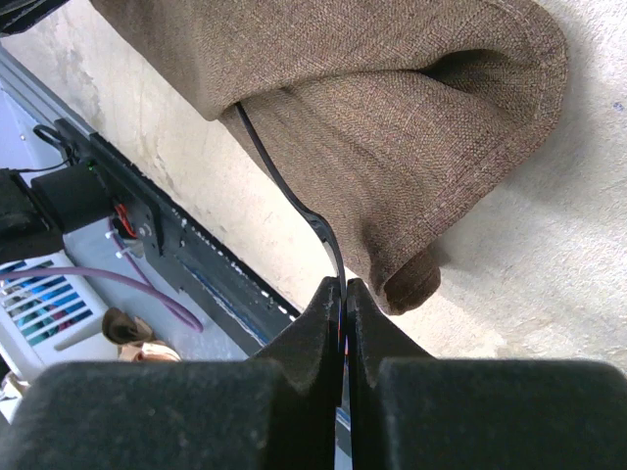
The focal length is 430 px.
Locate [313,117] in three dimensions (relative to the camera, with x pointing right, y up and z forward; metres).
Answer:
(0.001, 0.050, 0.181)

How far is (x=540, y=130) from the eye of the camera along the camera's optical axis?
119 millimetres

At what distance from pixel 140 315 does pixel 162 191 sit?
0.332 metres

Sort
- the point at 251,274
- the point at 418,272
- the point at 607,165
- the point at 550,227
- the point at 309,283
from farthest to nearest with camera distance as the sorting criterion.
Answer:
the point at 251,274 → the point at 309,283 → the point at 418,272 → the point at 550,227 → the point at 607,165

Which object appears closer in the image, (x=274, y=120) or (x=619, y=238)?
(x=619, y=238)

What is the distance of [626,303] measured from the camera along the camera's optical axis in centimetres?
14.5

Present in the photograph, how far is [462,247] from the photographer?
0.614 feet

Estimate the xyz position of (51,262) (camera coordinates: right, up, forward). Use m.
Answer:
(-0.478, -0.052, 0.814)

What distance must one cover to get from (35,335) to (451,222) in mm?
776

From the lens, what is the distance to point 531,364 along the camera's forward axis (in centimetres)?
3.3

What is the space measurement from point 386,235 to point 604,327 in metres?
0.092

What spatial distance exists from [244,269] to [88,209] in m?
0.200

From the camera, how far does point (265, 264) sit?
1.075 feet

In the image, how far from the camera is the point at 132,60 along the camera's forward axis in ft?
1.082

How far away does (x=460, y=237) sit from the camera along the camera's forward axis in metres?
0.186

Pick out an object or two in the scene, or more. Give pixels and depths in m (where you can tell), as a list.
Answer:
- slim dark utensil (302,211)
- napkin (394,118): 0.144 m

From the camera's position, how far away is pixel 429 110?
13.4cm

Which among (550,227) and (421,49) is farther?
(550,227)
